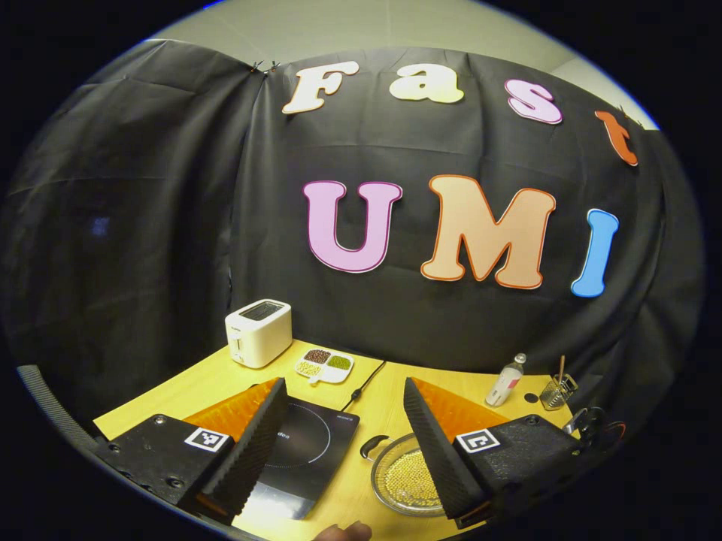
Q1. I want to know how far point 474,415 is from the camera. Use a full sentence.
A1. From where the picture was taken, point 474,415 is about 4in away.

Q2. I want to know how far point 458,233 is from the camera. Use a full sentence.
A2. From where the picture was taken, point 458,233 is about 23in away.

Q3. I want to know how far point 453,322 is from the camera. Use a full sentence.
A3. From where the picture was taken, point 453,322 is about 25in away.

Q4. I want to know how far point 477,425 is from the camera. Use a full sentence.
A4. From where the picture was taken, point 477,425 is about 3in away.

